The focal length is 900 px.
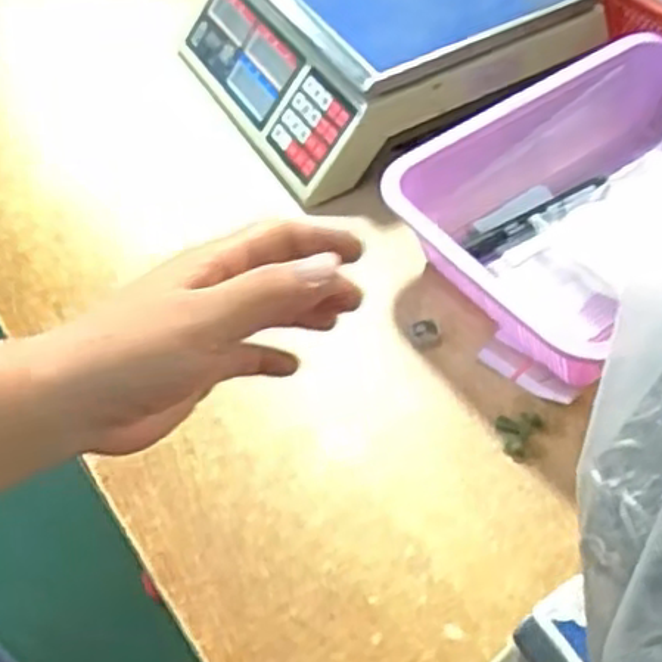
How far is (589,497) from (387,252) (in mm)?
399

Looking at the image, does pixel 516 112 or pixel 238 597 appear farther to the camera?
pixel 516 112

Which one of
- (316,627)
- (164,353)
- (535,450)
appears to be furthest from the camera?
(535,450)

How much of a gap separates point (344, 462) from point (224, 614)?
0.394 feet

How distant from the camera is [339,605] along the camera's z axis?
0.527 m

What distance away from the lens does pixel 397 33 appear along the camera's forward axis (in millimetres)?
715

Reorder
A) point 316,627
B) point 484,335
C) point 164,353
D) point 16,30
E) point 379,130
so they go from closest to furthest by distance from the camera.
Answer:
point 164,353
point 316,627
point 484,335
point 379,130
point 16,30

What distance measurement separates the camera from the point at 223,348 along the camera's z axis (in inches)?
12.57

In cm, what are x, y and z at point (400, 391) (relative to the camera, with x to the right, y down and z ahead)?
(4.8, 4.1, 62.4)

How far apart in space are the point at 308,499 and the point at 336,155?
0.293 meters

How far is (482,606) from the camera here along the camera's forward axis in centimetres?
52.4

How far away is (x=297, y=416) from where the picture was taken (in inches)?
24.10

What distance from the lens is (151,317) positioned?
1.050 ft

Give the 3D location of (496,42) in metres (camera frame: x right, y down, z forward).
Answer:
(0.132, -0.231, 0.712)

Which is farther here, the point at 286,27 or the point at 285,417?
the point at 286,27

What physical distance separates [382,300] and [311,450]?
133 millimetres

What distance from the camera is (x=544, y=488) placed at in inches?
22.38

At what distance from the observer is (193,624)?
0.529 metres

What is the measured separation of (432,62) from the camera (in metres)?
0.695

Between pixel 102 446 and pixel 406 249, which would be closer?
pixel 102 446

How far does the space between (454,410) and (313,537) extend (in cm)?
13.0

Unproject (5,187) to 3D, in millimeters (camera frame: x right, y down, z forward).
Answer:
(-281, -123, 770)

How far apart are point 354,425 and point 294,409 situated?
0.143ft
